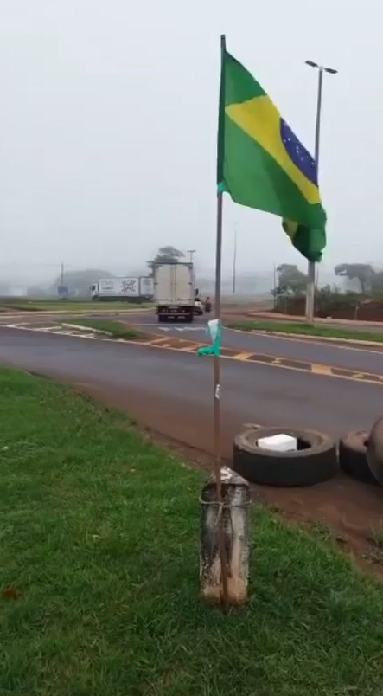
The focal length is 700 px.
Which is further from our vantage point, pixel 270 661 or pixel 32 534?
pixel 32 534

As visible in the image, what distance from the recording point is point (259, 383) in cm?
1200

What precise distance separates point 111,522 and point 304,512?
4.78 feet

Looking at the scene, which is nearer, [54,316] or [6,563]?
[6,563]

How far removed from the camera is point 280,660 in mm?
2865

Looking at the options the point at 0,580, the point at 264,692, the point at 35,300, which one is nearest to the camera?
the point at 264,692

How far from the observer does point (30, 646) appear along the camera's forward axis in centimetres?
303

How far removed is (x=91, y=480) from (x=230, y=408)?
444 centimetres

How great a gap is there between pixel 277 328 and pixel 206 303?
79.0ft

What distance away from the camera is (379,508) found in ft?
17.1

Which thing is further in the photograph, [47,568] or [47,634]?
[47,568]

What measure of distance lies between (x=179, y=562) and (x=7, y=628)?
980mm

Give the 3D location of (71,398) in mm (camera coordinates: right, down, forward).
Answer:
(-1623, 684, 9406)

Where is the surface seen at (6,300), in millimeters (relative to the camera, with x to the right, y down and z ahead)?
(-18596, -4732, 70141)

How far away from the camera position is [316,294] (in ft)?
150

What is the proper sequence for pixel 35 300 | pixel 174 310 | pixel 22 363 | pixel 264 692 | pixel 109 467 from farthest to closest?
pixel 35 300, pixel 174 310, pixel 22 363, pixel 109 467, pixel 264 692

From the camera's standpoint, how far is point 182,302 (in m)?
35.7

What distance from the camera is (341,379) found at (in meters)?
12.7

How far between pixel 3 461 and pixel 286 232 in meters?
3.40

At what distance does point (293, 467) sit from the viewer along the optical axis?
5.65 m

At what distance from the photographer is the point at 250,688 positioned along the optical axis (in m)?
2.71

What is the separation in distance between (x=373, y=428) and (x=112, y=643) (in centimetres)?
337

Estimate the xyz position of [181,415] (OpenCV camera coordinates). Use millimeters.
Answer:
(-123, 871, 9032)
